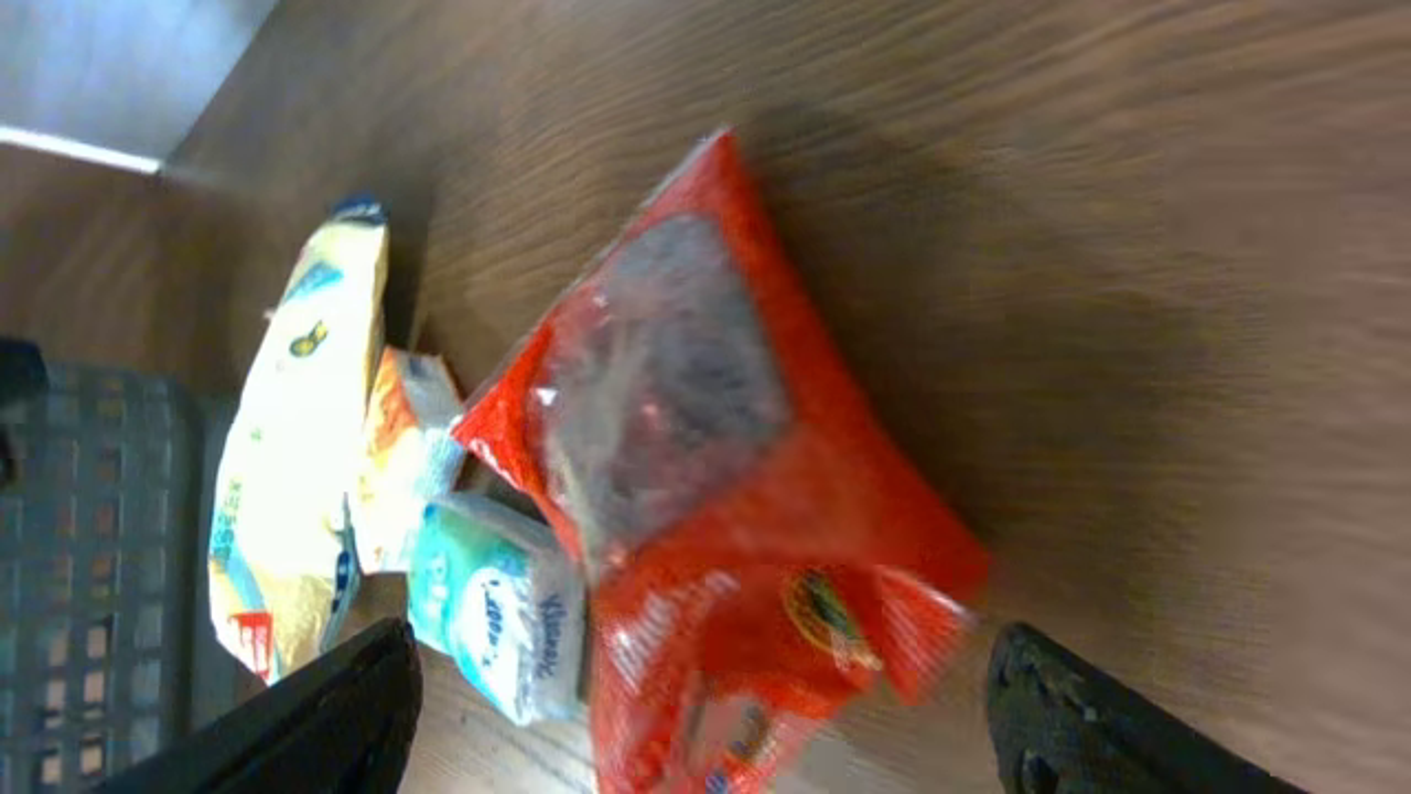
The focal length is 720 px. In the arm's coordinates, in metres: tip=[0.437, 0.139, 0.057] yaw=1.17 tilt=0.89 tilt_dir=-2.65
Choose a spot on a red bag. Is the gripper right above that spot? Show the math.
Red bag: pixel (777, 552)
Where the gripper would land: (847, 614)
Offset right in the image ≈ -0.002 m
Offset up in the image ≈ 0.012 m
Image right, in the arm's axes = (cos(yaw), sin(yaw)) = (cos(1.17), sin(1.17)) = (0.390, 0.921)
Image up, in the arm's axes = (-sin(yaw), cos(yaw)) = (-0.921, 0.390)
Move = offset right × image right + offset up × image up = -0.002 × (0.390, 0.921) + 0.012 × (-0.921, 0.390) = (-0.012, 0.003) m
Target = tip + move = (0.437, 0.139) + (-0.012, 0.003) = (0.425, 0.142) m
Length of the move = √((-0.012)² + 0.003²) = 0.012 m
Lined up (within 0.02 m)? 0.012 < 0.02, so yes
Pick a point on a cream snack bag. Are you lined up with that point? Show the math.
Cream snack bag: pixel (408, 466)
Where the gripper would land: (847, 614)
Offset right in the image ≈ -0.181 m
Offset up in the image ≈ 0.021 m
Image right, in the arm's axes = (cos(yaw), sin(yaw)) = (cos(1.17), sin(1.17)) = (0.390, 0.921)
Image up, in the arm's axes = (-sin(yaw), cos(yaw)) = (-0.921, 0.390)
Move = offset right × image right + offset up × image up = -0.181 × (0.390, 0.921) + 0.021 × (-0.921, 0.390) = (-0.090, -0.159) m
Target = tip + move = (0.437, 0.139) + (-0.090, -0.159) = (0.347, -0.020) m
Length of the move = √((-0.090)² + (-0.159)²) = 0.183 m
Lined up (within 0.02 m)? 0.183 ≥ 0.02, so no
